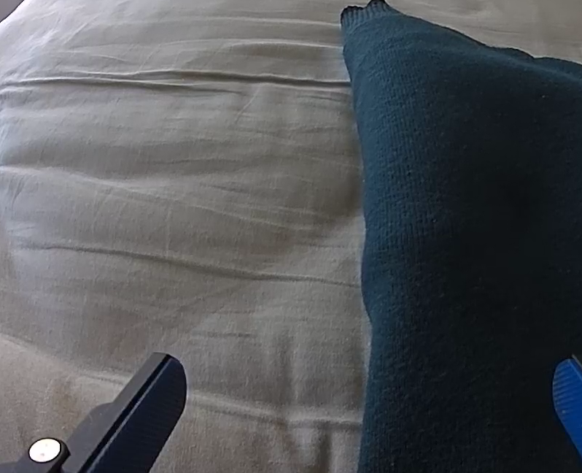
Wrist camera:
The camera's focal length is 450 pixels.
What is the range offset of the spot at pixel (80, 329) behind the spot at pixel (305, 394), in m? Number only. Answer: 0.026
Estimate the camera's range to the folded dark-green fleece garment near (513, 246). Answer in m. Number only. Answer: 0.170
